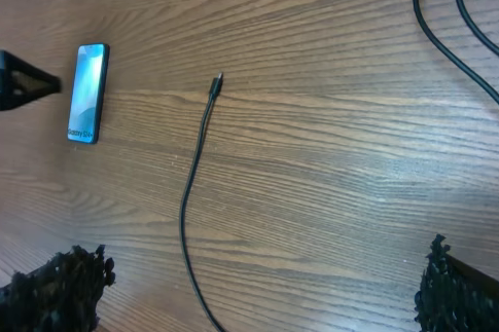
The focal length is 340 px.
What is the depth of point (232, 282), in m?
0.38
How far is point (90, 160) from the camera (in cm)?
52.6
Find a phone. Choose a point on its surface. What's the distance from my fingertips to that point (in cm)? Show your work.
Where the fingertips would meet: pixel (263, 267), depth ~ 9.5 cm
Phone: pixel (93, 52), depth ~ 52.8 cm
Forward = object depth - fingertip depth = 52.8 - 9.5 = 43.3 cm
Right of the fingertips ~ -27.2 cm
Down from the fingertips ~ -18.2 cm
Straight-line distance = sqrt(forward**2 + right**2 + down**2) = sqrt(43.3**2 + (-27.2)**2 + (-18.2)**2) = 54.3 cm
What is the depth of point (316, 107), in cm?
33.9
